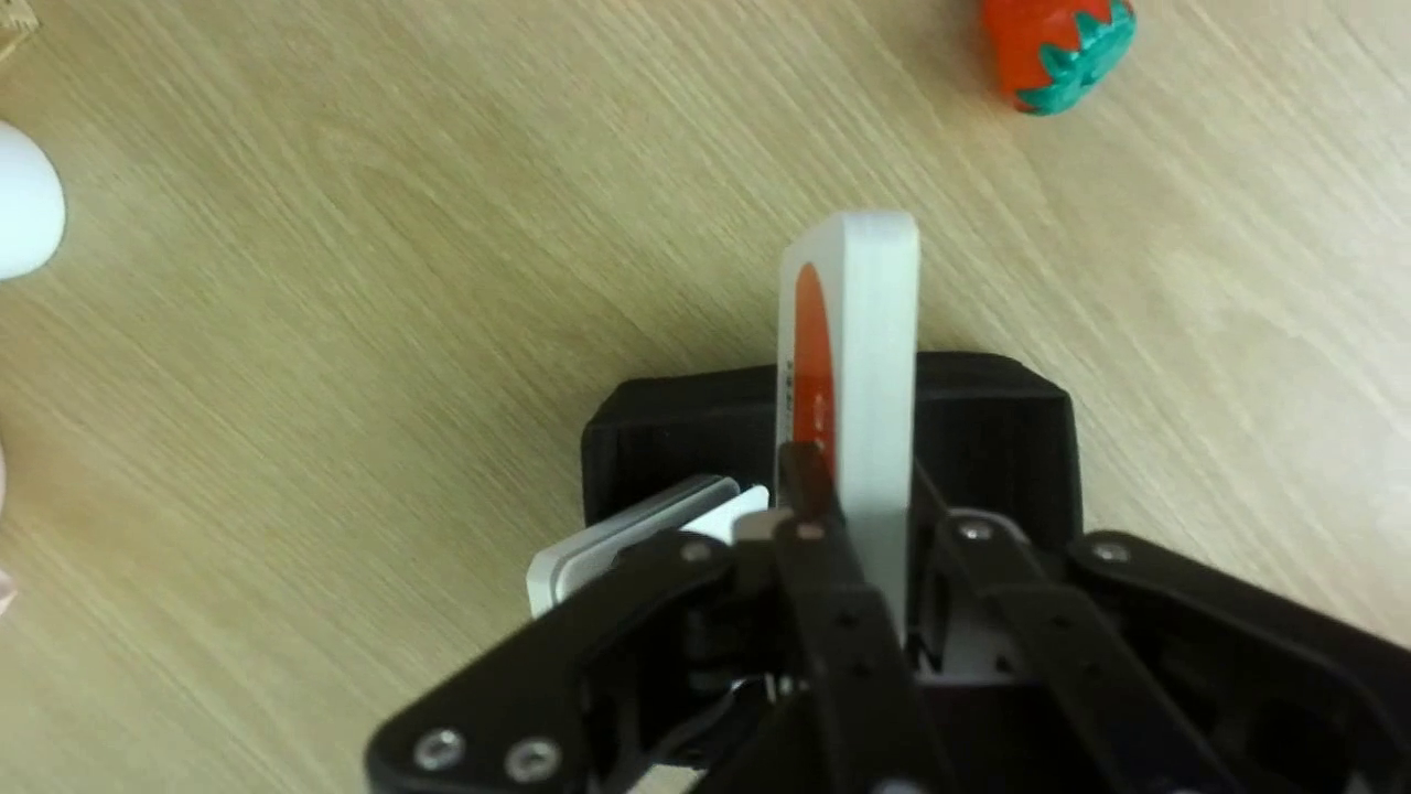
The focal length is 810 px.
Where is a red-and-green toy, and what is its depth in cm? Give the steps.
Position in the image: (1061, 36)
Edges: (998, 57), (1121, 57)
Apparent span = 1121 - 998 = 123 px
Actual span ≈ 4.1 cm
Distance = focal length × actual span / apparent span = 810 × 4.1 / 123 = 27.0 cm
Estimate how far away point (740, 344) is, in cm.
33.6
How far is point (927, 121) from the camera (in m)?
0.31
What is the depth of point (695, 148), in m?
0.32
